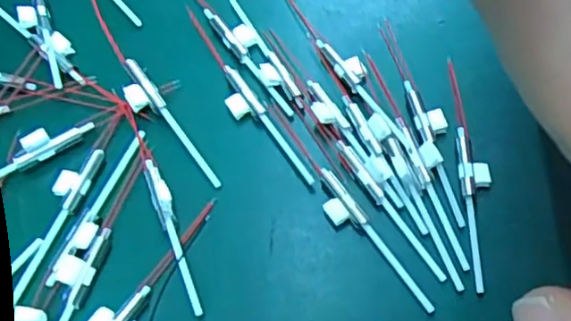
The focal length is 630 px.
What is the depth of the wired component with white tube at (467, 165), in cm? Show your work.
Endpoints: (449, 58), (485, 292)
Real span ~ 8.2 cm
Span in pixels = sqrt((485 - 449)**2 + (292 - 58)**2) = 237 px
Distance = focal length * real span / span in pixels = 630 * 8.2 / 237 = 21.8 cm
